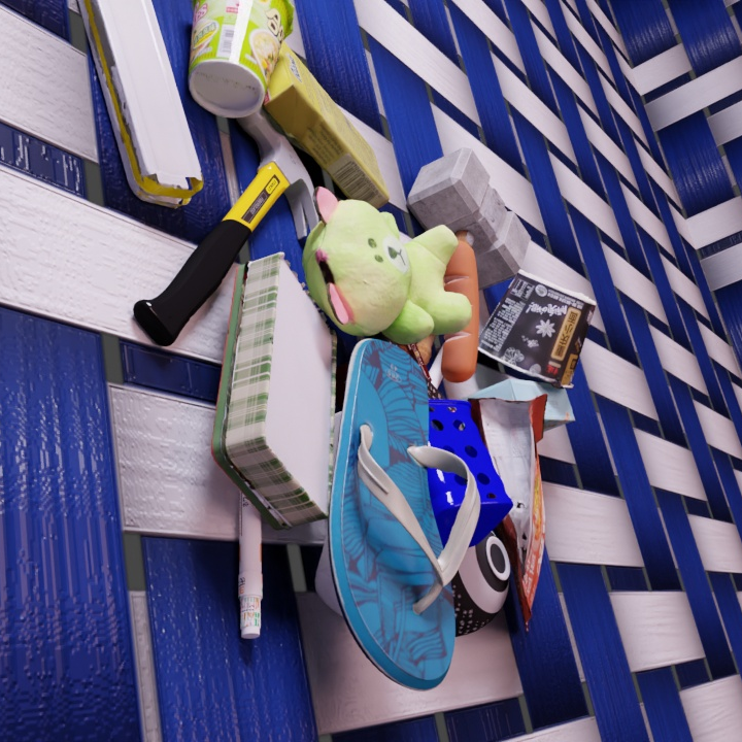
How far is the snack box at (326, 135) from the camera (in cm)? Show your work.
Opposite edges: (272, 72), (381, 206)
Real size across the view ≈ 18.1 cm
Apparent size = √((381 − 272)² + (206 − 72)²) = 173 px
Focal length ≈ 950 px
Depth = focal length × real size ÷ apparent size = 950 × 18.1 ÷ 173 = 99.4 cm
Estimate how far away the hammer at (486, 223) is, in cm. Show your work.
Opposite edges: (429, 162), (508, 279)
Real size across the view ≈ 17.0 cm
Apparent size = √((508 − 429)² + (279 − 162)²) = 141 px
Depth = focal length × real size ÷ apparent size = 950 × 17.0 ÷ 141 = 114.5 cm
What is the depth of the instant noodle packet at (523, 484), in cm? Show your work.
Opposite edges: (515, 399), (527, 626)
Real size across the view ≈ 23.6 cm
Apparent size = √((527 − 515)² + (626 − 399)²) = 227 px
Depth = focal length × real size ÷ apparent size = 950 × 23.6 ÷ 227 = 98.8 cm
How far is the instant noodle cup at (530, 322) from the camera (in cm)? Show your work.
Opposite edges: (491, 313), (581, 350)
Real size across the view ≈ 12.0 cm
Apparent size = √((581 − 491)² + (350 − 313)²) = 97 px
Depth = focal length × real size ÷ apparent size = 950 × 12.0 ÷ 97 = 117.5 cm
